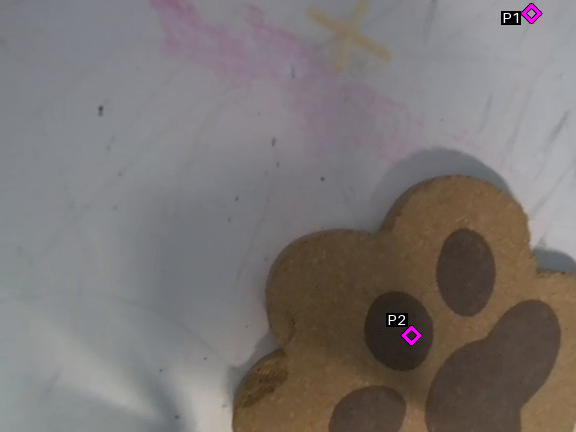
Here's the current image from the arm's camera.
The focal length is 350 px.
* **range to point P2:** 100 millimetres
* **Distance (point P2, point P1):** 94 millimetres
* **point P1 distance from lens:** 104 millimetres
